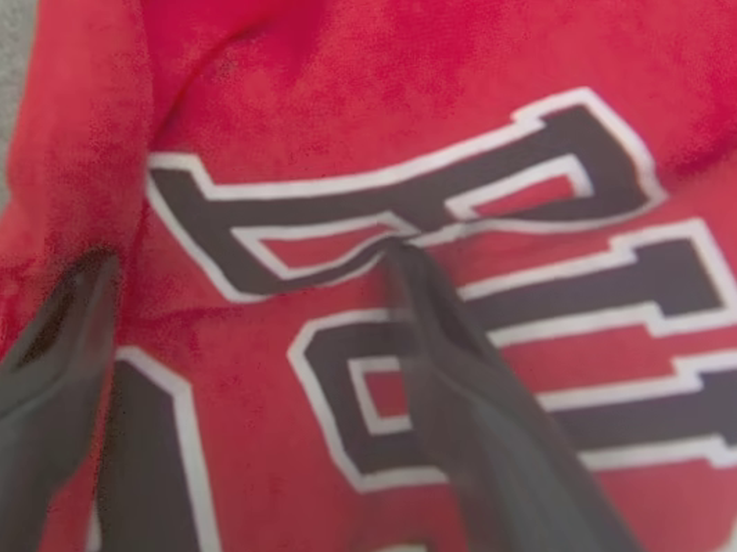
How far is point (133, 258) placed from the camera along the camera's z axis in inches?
3.95

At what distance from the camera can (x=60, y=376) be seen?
0.248 ft

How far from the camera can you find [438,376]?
8.2 cm

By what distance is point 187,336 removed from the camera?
104mm

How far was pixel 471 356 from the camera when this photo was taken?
0.085m

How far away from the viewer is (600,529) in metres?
0.067

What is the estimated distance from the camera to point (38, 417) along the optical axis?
0.072 m

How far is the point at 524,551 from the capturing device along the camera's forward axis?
0.067 m
